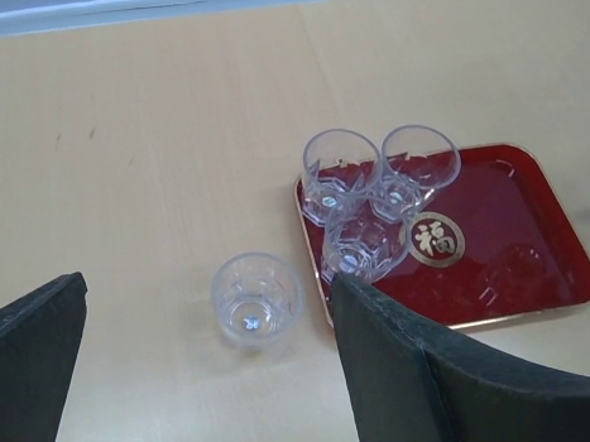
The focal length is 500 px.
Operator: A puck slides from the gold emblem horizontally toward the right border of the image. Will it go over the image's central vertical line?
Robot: no
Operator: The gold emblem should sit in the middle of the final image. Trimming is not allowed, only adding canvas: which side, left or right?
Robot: right
